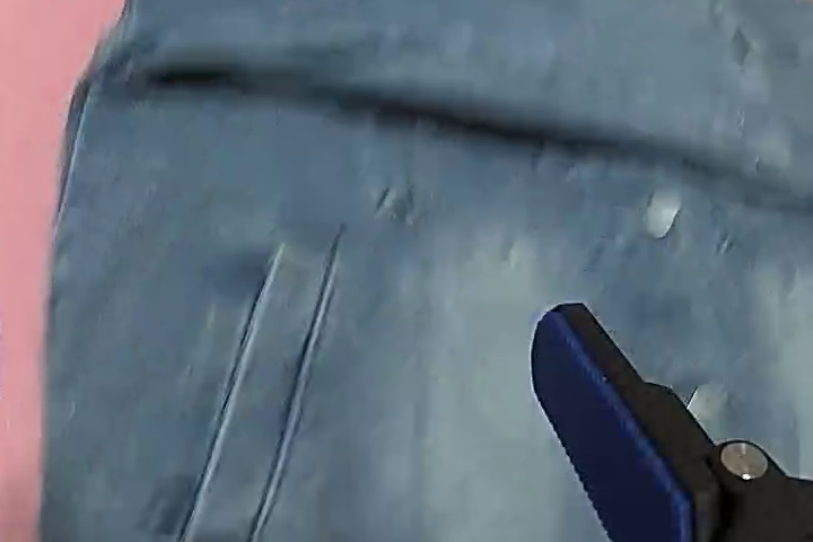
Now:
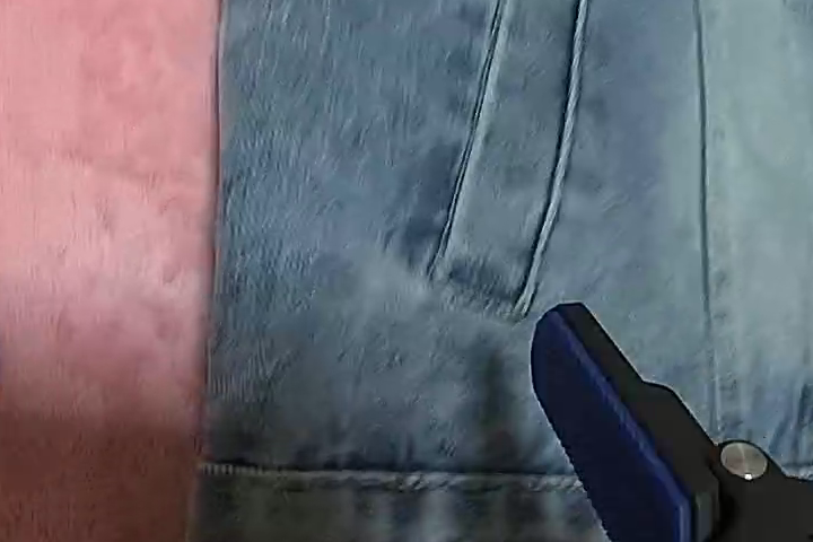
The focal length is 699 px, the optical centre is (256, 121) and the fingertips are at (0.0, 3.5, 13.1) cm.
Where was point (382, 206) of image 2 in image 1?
[139, 513]
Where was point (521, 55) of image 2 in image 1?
[250, 400]
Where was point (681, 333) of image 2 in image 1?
out of view
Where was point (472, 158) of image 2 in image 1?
[208, 473]
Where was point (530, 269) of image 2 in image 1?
[250, 541]
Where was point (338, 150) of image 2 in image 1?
[110, 482]
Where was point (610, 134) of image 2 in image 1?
[328, 440]
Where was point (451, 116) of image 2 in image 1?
[192, 449]
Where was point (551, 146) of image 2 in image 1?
[270, 459]
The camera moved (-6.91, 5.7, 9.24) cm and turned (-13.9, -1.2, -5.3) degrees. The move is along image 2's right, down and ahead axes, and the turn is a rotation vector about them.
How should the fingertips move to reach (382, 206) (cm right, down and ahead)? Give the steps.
In image 1: (139, 513)
Lens distortion: too large to triangulate
Estimated depth ≈ 13.9 cm
Right of the camera = (x - centre x) × depth / focal length = (382 - 256) × 13.9 / 699 = 2.5 cm
Down from the camera = (y - centre y) × depth / focal length = (206 - 121) × 13.9 / 699 = 1.7 cm
From the fingertips = (right, down, depth) - fingertips = (2.5, 1.7, 13.9) - (0.0, 3.5, 13.1) = (2.5, -1.8, 0.8) cm
If I closed now, would that point be between the fingertips? maybe
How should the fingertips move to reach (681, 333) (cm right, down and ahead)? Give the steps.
In image 1: out of view, so can't triangulate
Estimated depth ≈ 14.5 cm
Right of the camera ≈ 10.6 cm
Down from the camera ≈ 5.3 cm
From the fingertips = (right, down, depth) - fingertips = (10.6, 5.3, 14.5) - (0.0, 3.5, 13.1) = (10.6, 1.8, 1.4) cm
If I closed now, would that point be between the fingertips? no
